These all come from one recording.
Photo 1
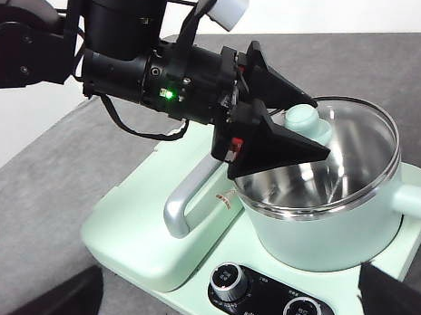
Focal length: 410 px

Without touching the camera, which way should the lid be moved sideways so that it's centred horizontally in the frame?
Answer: left
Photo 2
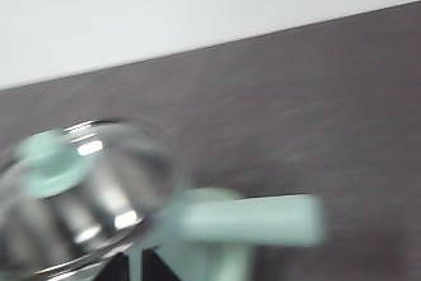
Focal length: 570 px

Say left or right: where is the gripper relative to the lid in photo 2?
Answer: right
